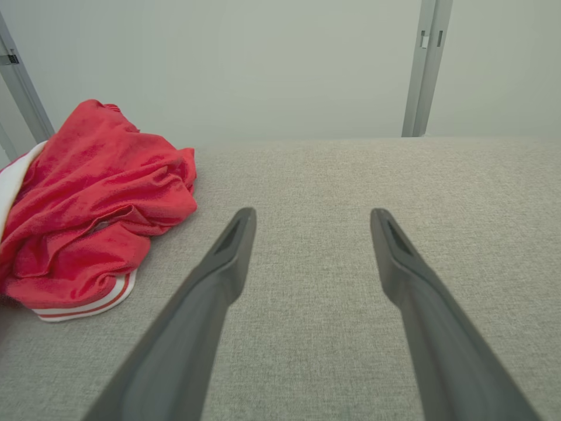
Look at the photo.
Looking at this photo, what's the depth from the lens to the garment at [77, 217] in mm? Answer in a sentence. By my estimate, the garment at [77, 217] is 210 millimeters from the camera.
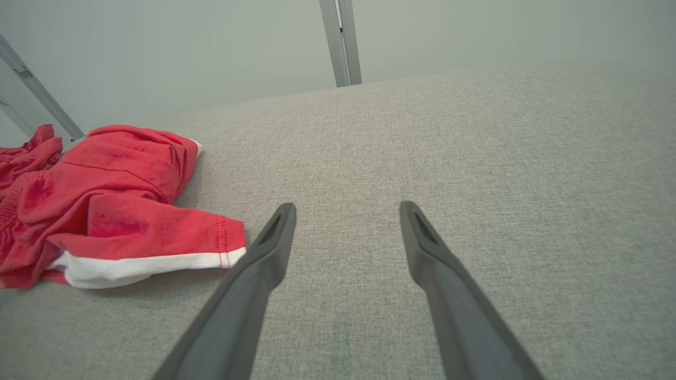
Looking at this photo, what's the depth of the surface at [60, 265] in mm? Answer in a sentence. By my estimate, the surface at [60, 265] is 205 millimeters from the camera.
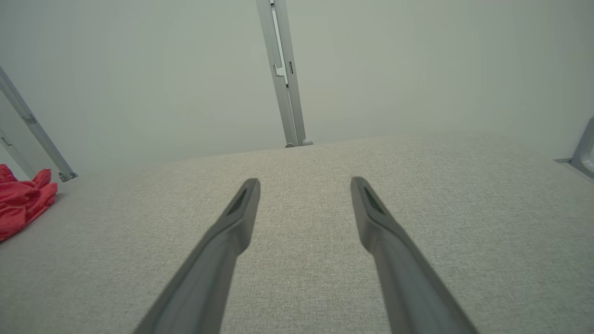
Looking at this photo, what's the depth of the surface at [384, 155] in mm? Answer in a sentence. By my estimate, the surface at [384, 155] is 383 millimeters from the camera.
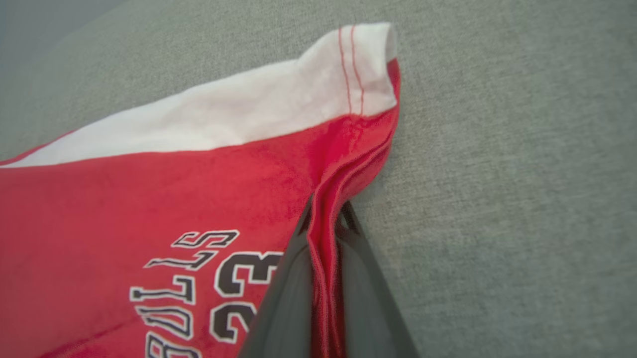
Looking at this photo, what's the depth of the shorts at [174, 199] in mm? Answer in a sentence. By my estimate, the shorts at [174, 199] are 117 millimeters from the camera.
